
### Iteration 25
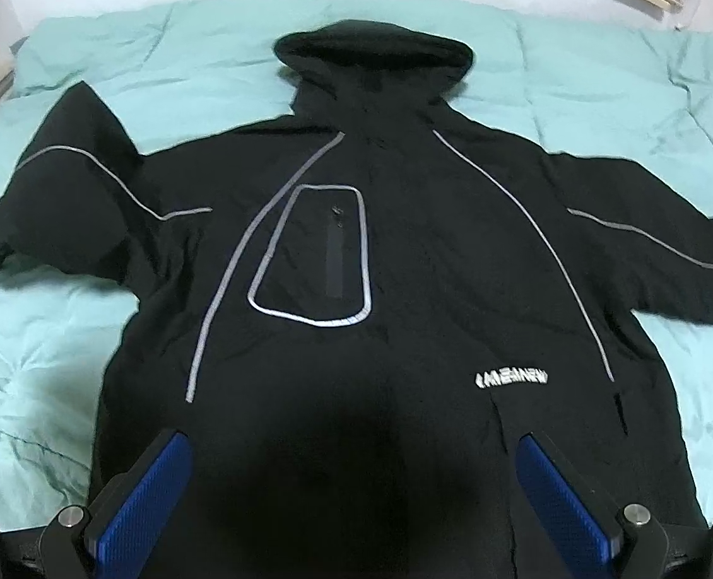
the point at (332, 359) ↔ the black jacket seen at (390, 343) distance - 5 centimeters
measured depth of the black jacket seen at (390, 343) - 33 centimeters

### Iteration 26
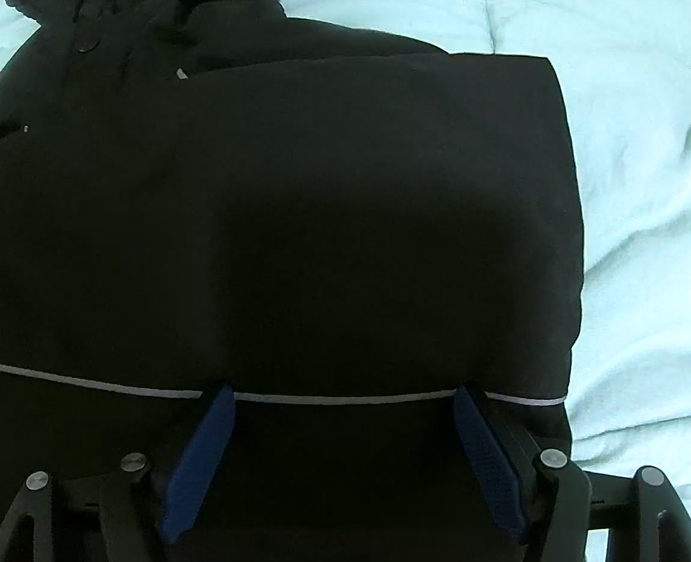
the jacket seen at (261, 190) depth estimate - 12 centimeters
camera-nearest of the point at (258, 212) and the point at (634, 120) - The point at (258, 212)

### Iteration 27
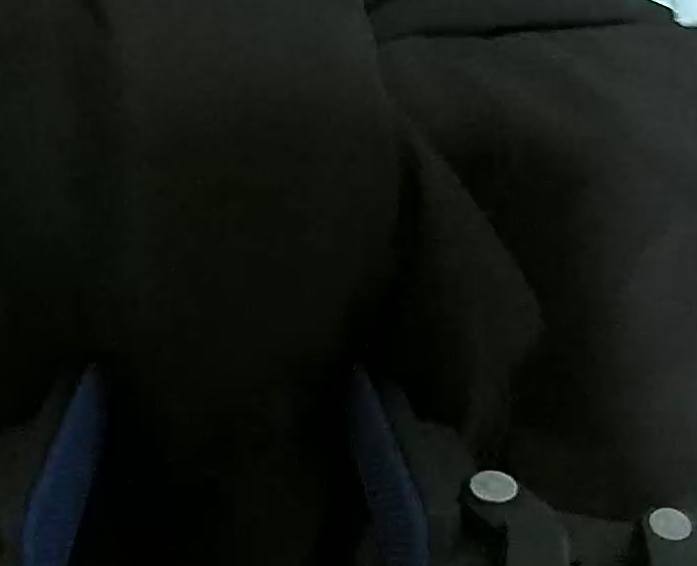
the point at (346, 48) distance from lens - 12 centimeters
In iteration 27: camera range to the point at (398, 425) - 10 centimeters

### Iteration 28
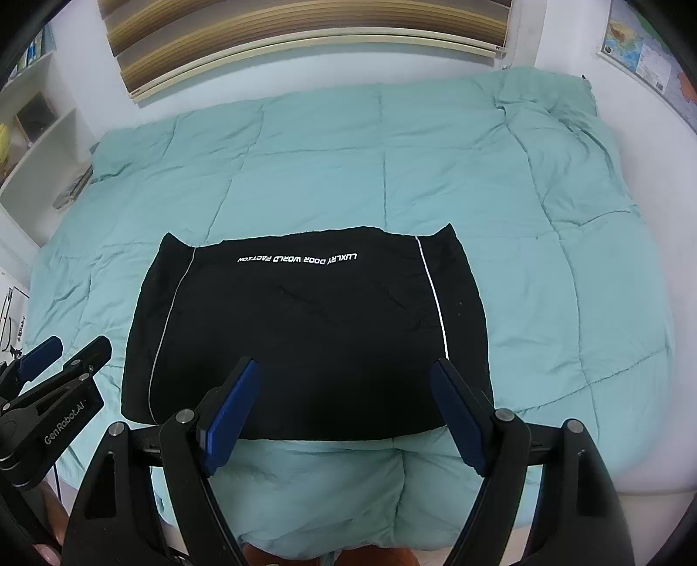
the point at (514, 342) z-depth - 36 centimeters
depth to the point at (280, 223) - 52 centimeters
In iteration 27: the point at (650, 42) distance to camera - 17 centimeters
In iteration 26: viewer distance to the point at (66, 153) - 14 centimeters
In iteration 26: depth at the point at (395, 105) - 13 centimeters
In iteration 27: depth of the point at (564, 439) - 13 centimeters
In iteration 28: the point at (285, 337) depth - 34 centimeters
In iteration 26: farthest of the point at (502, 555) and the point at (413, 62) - The point at (413, 62)
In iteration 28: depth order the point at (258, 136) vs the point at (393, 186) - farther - The point at (258, 136)
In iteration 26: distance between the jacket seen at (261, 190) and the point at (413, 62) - 8 centimeters
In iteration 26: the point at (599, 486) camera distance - 6 centimeters
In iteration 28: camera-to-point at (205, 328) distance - 32 centimeters
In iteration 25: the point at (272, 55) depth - 57 centimeters
